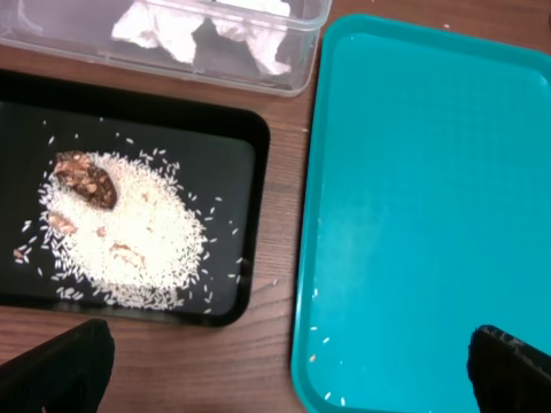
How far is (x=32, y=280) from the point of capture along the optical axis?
12.05 inches

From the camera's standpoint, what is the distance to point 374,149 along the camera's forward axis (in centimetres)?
37.9

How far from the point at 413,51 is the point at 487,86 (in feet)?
0.313

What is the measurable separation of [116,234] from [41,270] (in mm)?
64

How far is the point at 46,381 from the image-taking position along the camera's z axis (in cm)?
7.2

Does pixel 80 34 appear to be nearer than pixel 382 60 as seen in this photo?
Yes

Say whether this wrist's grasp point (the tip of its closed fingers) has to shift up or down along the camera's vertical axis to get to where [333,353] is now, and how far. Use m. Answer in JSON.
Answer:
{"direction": "down", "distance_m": 0.093}

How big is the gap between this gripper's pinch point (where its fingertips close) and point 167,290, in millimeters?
242

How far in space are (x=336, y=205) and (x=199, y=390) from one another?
199 mm

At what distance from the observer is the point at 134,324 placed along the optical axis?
1.010 feet

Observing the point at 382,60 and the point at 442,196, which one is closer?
the point at 442,196

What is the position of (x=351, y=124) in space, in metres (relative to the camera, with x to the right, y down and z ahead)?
(0.080, -0.085, 0.384)

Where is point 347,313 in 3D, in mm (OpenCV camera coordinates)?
(64, 95, 329)

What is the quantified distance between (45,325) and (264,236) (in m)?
0.188

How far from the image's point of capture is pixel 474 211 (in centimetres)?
37.2

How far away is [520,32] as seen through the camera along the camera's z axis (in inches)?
17.81

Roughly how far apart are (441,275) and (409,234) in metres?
0.049

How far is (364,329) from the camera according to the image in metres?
0.326

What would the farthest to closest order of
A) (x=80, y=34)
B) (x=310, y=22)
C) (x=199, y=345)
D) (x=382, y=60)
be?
(x=382, y=60), (x=80, y=34), (x=199, y=345), (x=310, y=22)

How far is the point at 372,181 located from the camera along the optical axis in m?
0.368

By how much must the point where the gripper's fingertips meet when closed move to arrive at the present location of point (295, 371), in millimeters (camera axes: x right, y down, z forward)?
(13, 99, 205)

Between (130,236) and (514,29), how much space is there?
20.09 inches

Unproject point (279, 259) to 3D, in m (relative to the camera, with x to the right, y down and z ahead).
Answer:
(0.004, 0.048, 0.336)

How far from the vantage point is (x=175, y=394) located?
0.297 meters

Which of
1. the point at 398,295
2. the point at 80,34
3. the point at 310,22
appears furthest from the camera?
the point at 80,34

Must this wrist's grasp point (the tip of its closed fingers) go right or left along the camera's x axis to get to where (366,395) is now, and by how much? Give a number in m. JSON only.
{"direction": "right", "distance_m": 0.074}
